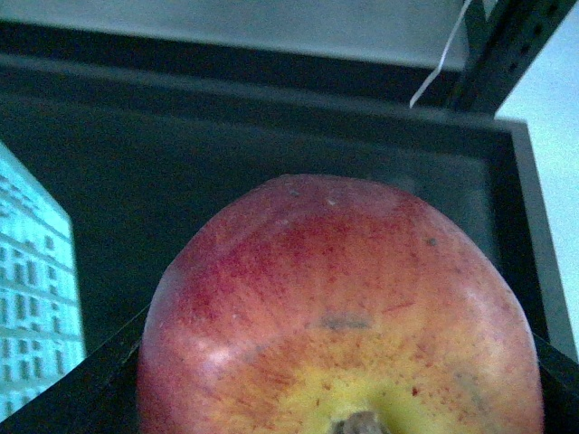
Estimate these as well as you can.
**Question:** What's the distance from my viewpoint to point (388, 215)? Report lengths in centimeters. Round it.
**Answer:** ~6 cm

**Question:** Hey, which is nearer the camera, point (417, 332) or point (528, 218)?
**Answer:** point (417, 332)

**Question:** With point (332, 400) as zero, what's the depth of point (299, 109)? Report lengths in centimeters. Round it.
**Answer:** ~49 cm

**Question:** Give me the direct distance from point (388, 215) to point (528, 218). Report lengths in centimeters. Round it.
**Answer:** ~47 cm

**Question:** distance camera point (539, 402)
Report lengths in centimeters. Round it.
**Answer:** ~7 cm

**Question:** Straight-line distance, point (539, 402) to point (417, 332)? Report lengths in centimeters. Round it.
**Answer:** ~3 cm

